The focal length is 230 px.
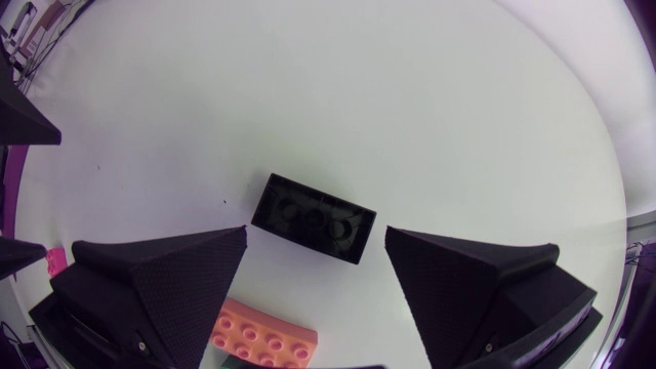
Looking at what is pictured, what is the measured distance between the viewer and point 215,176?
5.99 inches

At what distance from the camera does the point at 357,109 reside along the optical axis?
0.166 metres

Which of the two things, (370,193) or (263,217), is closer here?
(263,217)

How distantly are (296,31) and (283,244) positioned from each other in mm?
180

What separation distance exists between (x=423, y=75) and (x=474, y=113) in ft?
0.185

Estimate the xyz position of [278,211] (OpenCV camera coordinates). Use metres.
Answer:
(-0.023, 0.022, 0.127)

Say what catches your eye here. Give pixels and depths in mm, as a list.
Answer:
- black brick (313, 217): 126 mm

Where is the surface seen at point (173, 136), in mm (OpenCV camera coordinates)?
(-116, -29, 159)

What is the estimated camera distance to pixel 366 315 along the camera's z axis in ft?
0.433

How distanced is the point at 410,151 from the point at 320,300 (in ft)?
0.393

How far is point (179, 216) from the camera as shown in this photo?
0.475 ft

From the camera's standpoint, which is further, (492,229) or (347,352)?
(492,229)

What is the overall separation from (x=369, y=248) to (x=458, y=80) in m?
0.169

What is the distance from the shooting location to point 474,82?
178 mm

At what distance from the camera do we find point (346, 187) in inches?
5.99

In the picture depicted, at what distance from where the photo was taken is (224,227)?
14.4cm

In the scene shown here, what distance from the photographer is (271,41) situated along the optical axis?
18.1cm

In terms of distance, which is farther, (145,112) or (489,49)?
(489,49)
